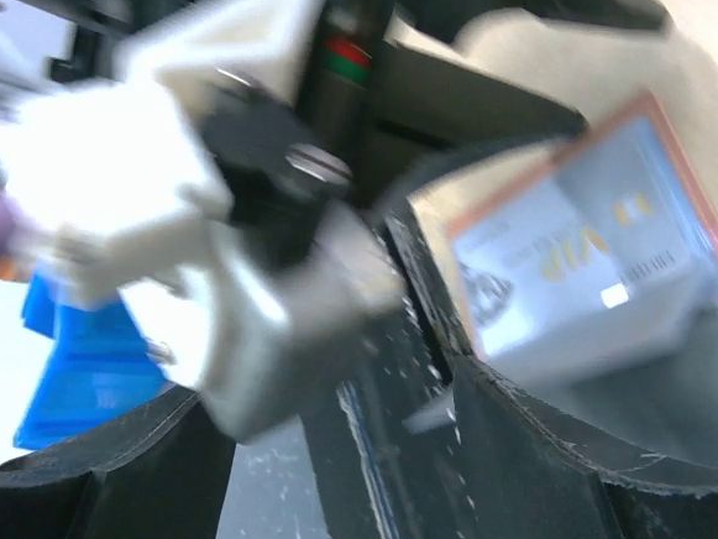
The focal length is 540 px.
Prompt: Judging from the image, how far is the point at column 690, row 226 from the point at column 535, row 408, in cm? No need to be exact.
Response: 11 centimetres

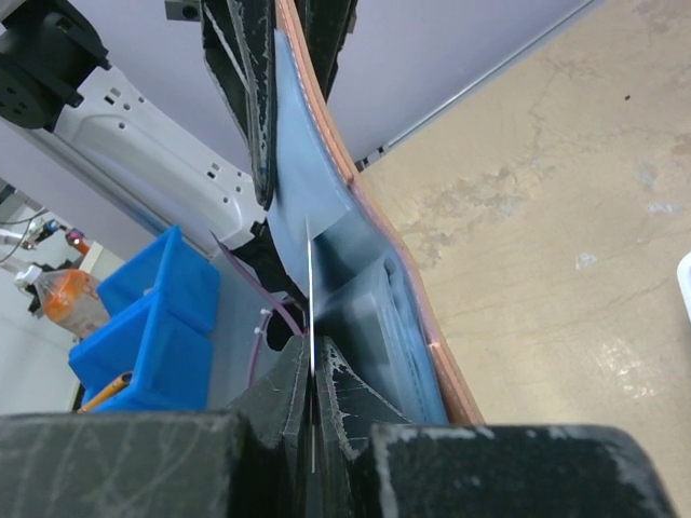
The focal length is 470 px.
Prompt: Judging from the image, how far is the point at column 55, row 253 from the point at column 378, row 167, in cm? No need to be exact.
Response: 121 centimetres

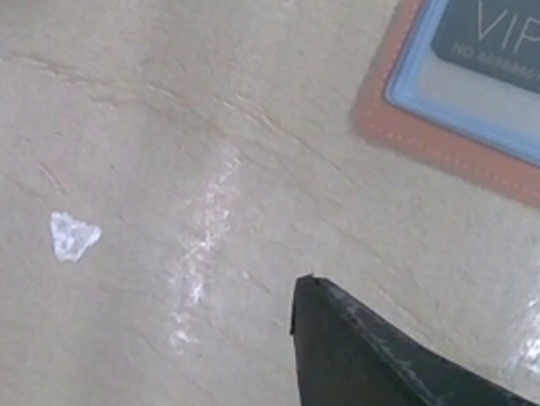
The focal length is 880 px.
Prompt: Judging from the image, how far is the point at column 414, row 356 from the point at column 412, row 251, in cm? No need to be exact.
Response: 17 centimetres

